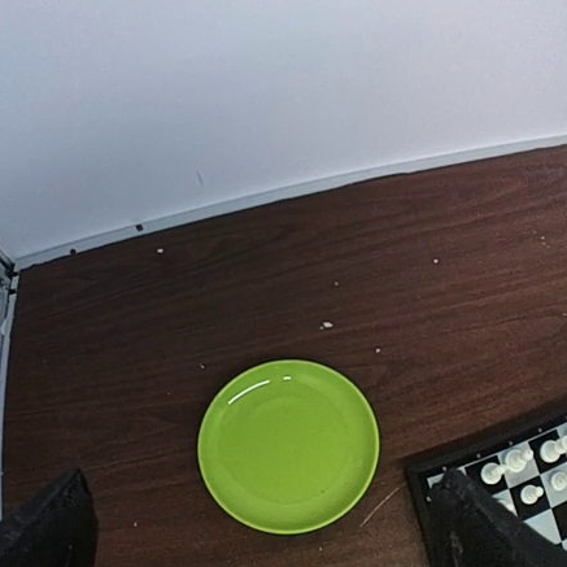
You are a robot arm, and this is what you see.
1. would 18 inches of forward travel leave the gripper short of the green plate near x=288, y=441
no
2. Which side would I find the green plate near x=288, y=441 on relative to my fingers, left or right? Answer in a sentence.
Relative to the gripper, the green plate near x=288, y=441 is on the right.
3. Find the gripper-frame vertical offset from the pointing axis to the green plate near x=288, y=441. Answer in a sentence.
In the gripper's own frame, the vertical correction needed to align with the green plate near x=288, y=441 is 7.5 inches down.
